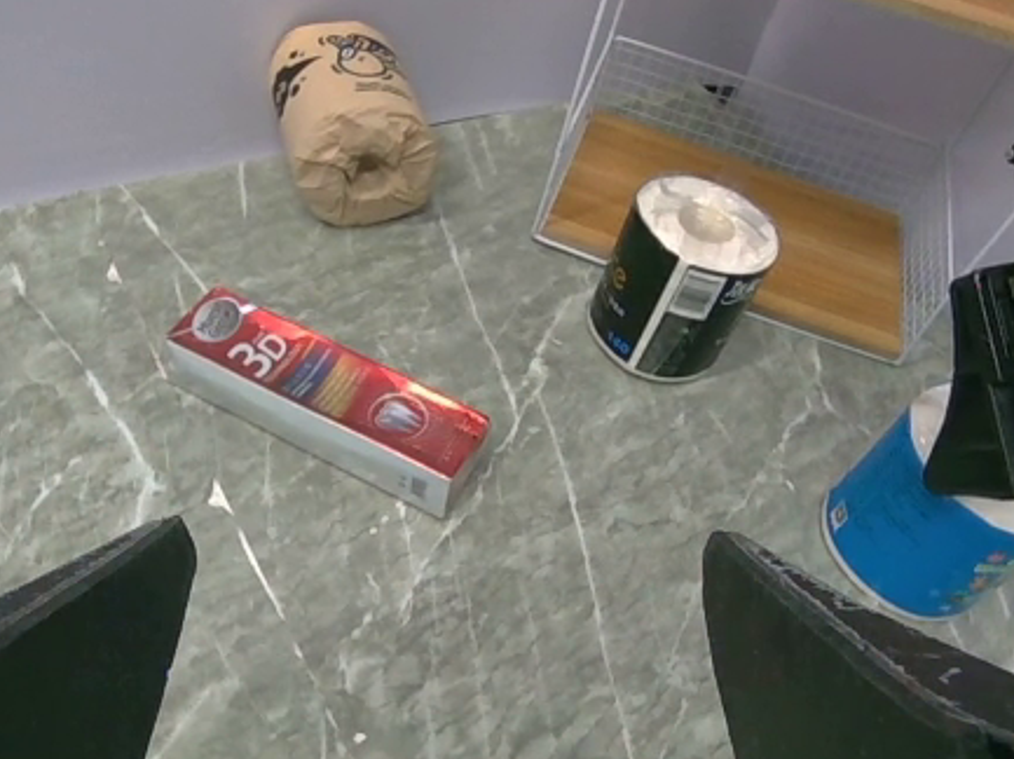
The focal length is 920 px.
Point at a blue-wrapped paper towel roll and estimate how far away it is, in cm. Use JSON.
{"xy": [928, 551], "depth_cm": 51.4}
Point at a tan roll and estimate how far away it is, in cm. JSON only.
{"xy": [359, 141], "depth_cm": 61.8}
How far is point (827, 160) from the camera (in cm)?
86.5
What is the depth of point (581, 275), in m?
0.701
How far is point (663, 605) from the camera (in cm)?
53.6
